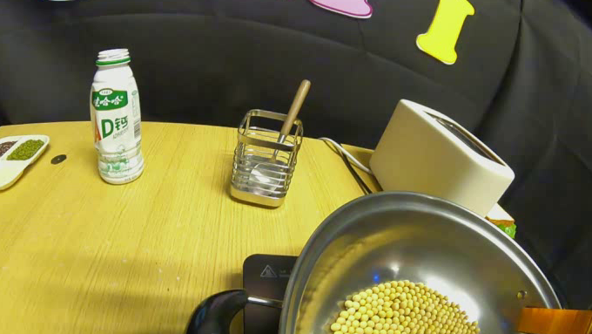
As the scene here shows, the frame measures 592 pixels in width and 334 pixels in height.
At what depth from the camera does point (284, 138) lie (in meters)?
0.376

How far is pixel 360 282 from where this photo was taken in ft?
0.668

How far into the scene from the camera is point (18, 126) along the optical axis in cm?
39.5

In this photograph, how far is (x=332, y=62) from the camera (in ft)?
1.934

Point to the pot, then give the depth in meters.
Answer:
(420, 314), 0.193 meters

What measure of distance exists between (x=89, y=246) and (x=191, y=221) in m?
0.123

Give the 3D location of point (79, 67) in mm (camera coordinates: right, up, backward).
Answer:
(-415, 267, -413)

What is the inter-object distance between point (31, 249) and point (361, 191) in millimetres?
485

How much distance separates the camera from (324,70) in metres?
0.594

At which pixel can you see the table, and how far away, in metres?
(55, 270), 0.180 metres

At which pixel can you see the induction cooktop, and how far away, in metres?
(264,288), 0.183 metres

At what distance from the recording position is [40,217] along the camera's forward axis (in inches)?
9.04

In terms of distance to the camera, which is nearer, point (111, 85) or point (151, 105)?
point (111, 85)

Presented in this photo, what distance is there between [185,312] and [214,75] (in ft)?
1.632

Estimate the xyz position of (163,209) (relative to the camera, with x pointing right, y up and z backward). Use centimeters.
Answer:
(-15.9, -5.4, -30.3)

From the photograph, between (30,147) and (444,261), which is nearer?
(444,261)

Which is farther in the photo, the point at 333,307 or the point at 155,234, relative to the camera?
the point at 155,234

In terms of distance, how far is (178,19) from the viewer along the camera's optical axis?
0.447 meters

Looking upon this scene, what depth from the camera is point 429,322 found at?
187 millimetres

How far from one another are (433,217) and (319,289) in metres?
0.124
